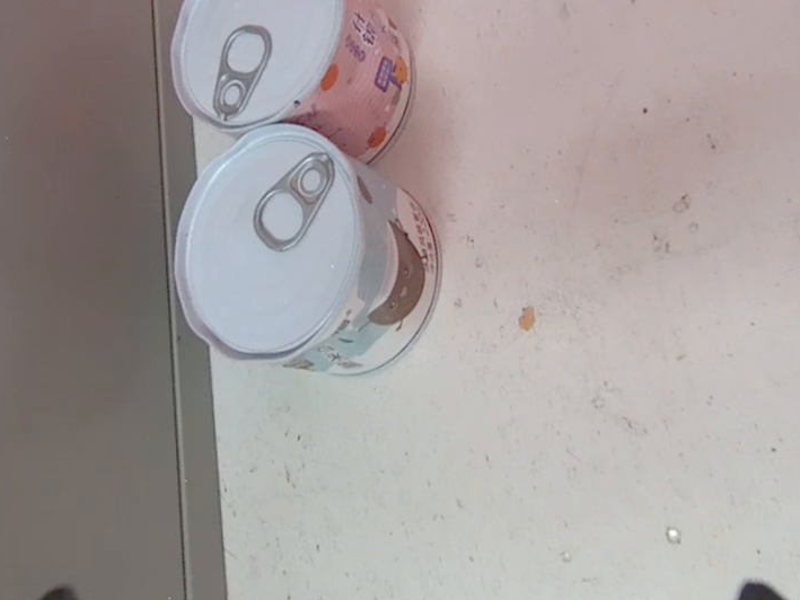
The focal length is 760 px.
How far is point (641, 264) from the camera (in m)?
0.255
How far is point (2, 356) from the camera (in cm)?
24.6
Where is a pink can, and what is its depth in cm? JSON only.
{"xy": [291, 50], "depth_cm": 26.9}
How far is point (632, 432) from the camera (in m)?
0.244
